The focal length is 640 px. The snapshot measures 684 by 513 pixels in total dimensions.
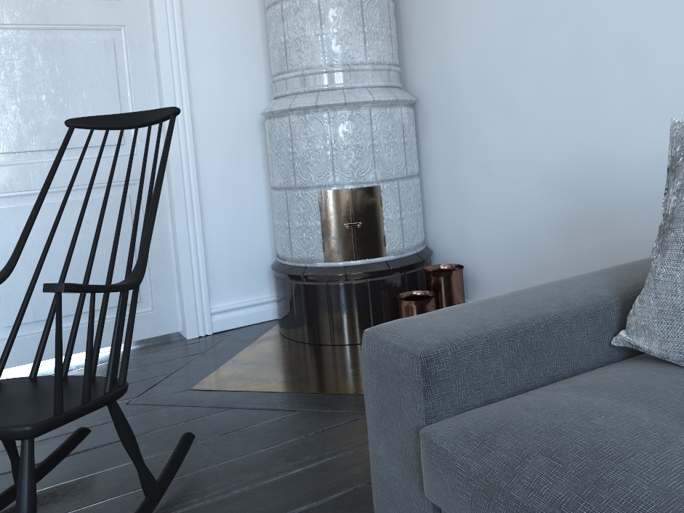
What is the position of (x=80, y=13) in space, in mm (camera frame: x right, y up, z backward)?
(-1177, 1087, -2778)

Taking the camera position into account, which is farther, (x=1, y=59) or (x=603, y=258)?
(x=1, y=59)

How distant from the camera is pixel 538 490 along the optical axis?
36.4 inches

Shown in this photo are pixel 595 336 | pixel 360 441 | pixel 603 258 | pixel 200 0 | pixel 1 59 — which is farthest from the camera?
pixel 200 0

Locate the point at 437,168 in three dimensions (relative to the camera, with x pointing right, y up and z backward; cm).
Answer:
(44, 40, -292)

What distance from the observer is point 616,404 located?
42.1 inches

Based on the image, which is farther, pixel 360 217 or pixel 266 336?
pixel 266 336

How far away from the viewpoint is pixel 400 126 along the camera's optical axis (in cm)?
277

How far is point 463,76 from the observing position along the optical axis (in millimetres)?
2643

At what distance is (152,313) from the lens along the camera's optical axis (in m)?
3.10

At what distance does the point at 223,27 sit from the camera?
3.03 meters

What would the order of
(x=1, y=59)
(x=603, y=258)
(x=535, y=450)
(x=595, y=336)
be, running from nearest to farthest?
(x=535, y=450), (x=595, y=336), (x=603, y=258), (x=1, y=59)

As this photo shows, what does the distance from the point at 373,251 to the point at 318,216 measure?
0.28m

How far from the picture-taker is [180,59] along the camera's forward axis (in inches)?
115

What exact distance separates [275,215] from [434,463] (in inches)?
78.5

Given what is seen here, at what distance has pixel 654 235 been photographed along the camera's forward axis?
1983 millimetres

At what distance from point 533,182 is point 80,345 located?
2.09 meters

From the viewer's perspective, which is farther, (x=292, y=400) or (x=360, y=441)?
(x=292, y=400)

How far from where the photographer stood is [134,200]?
300 cm

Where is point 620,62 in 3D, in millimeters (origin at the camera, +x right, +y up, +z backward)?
(886, 614, -1959)

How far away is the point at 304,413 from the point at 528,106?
1.36 meters

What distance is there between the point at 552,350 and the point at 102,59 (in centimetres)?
243

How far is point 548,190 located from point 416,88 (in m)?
0.93
